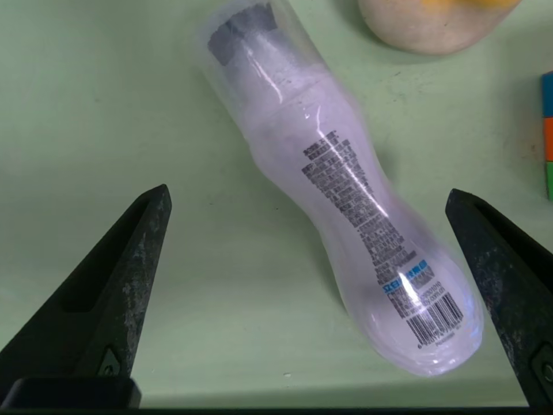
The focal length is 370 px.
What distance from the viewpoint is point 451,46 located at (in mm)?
141

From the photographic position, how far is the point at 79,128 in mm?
160

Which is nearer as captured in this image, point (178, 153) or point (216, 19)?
point (216, 19)

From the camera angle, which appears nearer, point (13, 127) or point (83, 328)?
point (83, 328)

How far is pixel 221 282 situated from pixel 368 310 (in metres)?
0.068

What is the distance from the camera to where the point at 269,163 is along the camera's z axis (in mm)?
130

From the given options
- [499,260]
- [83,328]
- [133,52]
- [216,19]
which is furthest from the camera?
[133,52]

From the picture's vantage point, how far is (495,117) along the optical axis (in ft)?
0.519

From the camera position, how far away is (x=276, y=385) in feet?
0.584

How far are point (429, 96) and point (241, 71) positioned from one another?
8.5cm

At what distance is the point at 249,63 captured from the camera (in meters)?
0.119

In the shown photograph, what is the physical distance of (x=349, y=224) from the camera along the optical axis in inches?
5.01

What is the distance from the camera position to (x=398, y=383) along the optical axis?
177 mm

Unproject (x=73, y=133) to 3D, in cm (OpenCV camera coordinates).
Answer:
(-8.8, -3.2, 16.0)

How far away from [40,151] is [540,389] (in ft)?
0.628

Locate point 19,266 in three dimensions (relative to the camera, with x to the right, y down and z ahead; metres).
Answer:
(-0.118, 0.027, 0.170)

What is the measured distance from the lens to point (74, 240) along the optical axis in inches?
6.60

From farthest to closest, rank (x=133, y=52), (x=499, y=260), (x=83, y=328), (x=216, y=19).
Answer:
(x=133, y=52), (x=216, y=19), (x=499, y=260), (x=83, y=328)

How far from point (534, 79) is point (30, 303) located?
0.808 ft

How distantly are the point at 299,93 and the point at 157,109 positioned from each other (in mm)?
70

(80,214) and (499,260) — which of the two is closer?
(499,260)

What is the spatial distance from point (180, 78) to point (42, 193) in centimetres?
8.0

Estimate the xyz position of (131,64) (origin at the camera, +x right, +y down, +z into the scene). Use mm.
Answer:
(-61, -60, 156)
